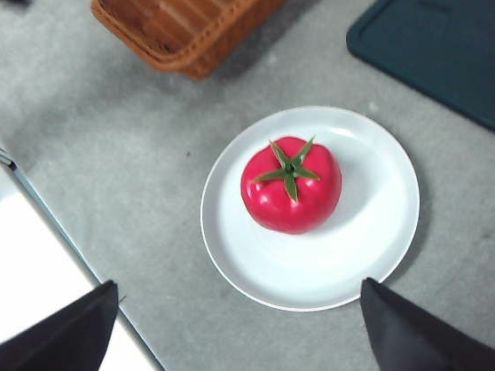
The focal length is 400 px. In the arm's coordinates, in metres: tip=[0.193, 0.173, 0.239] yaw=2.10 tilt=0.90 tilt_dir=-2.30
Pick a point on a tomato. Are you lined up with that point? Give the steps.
Tomato: at (292, 187)
Going straight down, the gripper lands at: (338, 357)
Error right in the image ~ -0.012 m
Error up in the image ~ 0.112 m
Image right, in the arm's axes = (cos(yaw), sin(yaw)) = (cos(2.10), sin(2.10)) = (-0.505, 0.863)
Image up, in the arm's axes = (-sin(yaw), cos(yaw)) = (-0.863, -0.505)
Move = error right * image right + error up * image up = -0.012 * (-0.505, 0.863) + 0.112 * (-0.863, -0.505) = (-0.091, -0.067) m
Goal = tip + move = (0.193, 0.173) + (-0.091, -0.067) = (0.102, 0.106) m
Length of the move = sqrt((-0.091)**2 + (-0.067)**2) = 0.113 m
Lined up (within 0.02 m)? 0.113 >= 0.02, so no
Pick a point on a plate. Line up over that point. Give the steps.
Plate: at (374, 241)
Going straight down, the gripper lands at: (338, 357)
Error right in the image ~ 0.038 m
Error up in the image ~ 0.085 m
Image right, in the arm's axes = (cos(yaw), sin(yaw)) = (cos(2.10), sin(2.10)) = (-0.505, 0.863)
Image up, in the arm's axes = (-sin(yaw), cos(yaw)) = (-0.863, -0.505)
Move = error right * image right + error up * image up = 0.038 * (-0.505, 0.863) + 0.085 * (-0.863, -0.505) = (-0.093, -0.010) m
Goal = tip + move = (0.193, 0.173) + (-0.093, -0.010) = (0.100, 0.163) m
Length of the move = sqrt((-0.093)**2 + (-0.010)**2) = 0.094 m
Already lined up (within 0.02 m)? 0.094 >= 0.02, so no
